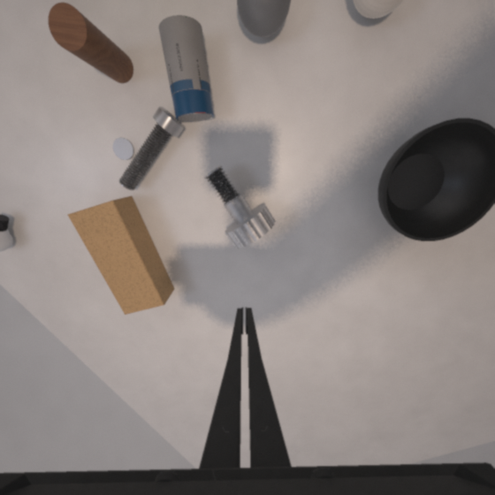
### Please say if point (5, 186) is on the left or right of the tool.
Left.

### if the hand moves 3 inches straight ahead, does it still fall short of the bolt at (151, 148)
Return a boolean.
True

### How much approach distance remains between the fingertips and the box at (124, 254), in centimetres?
9.2 centimetres.

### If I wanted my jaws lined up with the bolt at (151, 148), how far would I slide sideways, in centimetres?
8.3 centimetres to the left.

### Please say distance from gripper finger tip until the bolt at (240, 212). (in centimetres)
9.9 centimetres.

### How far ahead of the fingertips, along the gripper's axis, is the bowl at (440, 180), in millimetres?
113 millimetres.

